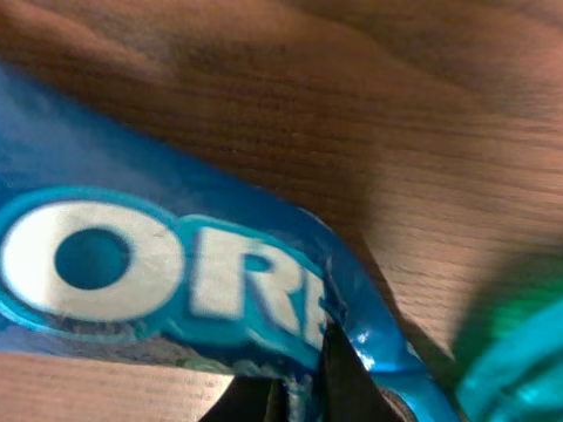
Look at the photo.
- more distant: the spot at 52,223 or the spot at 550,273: the spot at 550,273
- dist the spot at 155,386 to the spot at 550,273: 12.3 cm
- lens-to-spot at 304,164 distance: 9.9 cm
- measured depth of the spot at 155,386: 11.8 cm
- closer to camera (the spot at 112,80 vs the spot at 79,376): the spot at 112,80
